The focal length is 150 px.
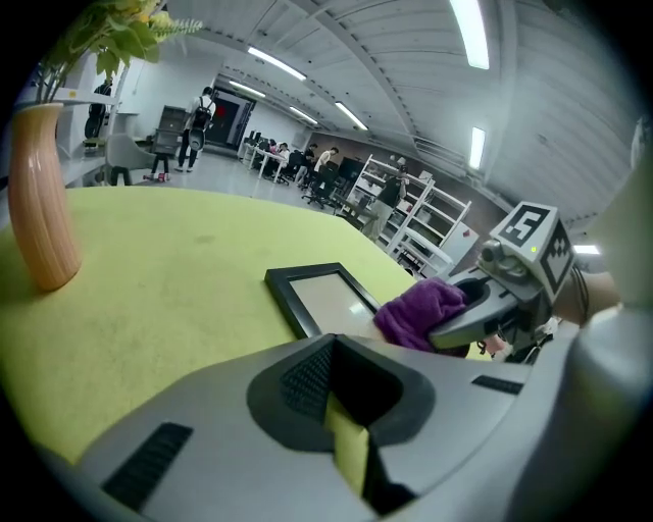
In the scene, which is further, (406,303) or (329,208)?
(329,208)

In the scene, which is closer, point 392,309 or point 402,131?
point 392,309

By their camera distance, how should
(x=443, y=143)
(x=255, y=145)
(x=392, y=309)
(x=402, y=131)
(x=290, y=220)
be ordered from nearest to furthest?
1. (x=392, y=309)
2. (x=290, y=220)
3. (x=443, y=143)
4. (x=402, y=131)
5. (x=255, y=145)

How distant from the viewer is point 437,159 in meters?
3.08

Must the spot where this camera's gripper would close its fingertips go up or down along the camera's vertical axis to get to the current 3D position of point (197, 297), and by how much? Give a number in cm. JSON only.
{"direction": "up", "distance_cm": 2.4}

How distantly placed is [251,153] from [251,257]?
21.933 ft

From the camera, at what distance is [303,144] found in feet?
17.77

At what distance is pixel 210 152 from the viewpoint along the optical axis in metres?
4.39

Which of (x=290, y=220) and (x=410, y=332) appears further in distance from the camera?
(x=290, y=220)

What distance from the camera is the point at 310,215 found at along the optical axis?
0.41m

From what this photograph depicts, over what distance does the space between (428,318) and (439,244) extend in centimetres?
416.0

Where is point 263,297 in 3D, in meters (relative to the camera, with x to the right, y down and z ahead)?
(-0.061, 0.034, 0.137)

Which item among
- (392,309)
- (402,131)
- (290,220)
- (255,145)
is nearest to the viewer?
(392,309)

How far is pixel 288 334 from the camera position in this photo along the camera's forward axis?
119 millimetres

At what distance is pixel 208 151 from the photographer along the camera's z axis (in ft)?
14.22

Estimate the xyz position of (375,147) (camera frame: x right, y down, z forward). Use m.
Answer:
(1.536, -3.698, 4.248)

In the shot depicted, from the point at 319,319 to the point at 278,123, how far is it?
23.475 ft

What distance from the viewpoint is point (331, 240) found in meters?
0.33

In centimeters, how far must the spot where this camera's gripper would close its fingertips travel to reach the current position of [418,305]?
9.0

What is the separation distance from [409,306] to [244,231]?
0.764 feet

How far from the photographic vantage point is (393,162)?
3757 mm

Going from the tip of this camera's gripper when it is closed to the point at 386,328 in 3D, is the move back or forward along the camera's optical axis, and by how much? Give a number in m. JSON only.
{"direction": "forward", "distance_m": 0.054}

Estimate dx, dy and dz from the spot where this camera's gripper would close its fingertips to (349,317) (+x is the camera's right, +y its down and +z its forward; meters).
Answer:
(0.015, 0.010, 0.055)

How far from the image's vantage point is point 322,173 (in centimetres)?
352.1

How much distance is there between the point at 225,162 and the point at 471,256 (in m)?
7.49

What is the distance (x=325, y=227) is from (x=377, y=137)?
18.869ft

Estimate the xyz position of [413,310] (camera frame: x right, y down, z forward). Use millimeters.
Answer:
(88, 52, 144)
